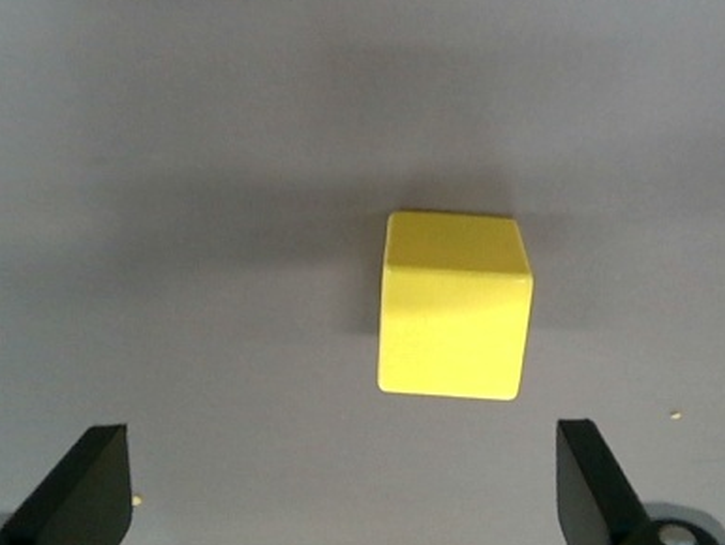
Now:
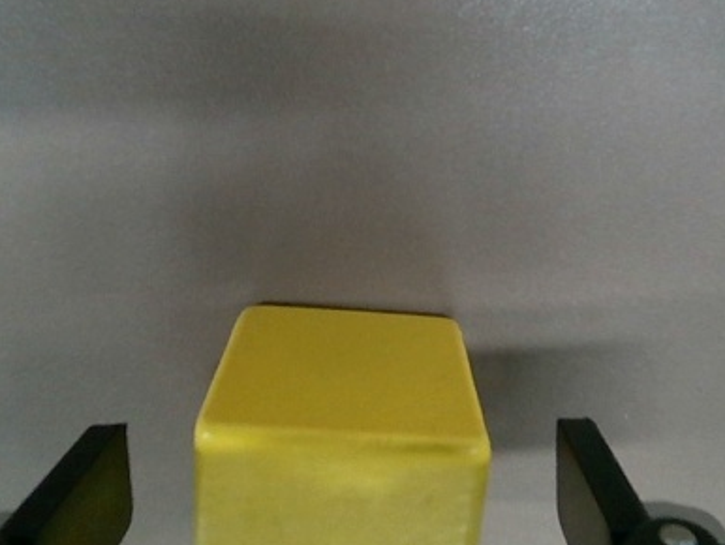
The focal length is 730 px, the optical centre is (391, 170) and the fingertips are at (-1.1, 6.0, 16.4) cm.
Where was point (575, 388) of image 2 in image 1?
[596, 252]
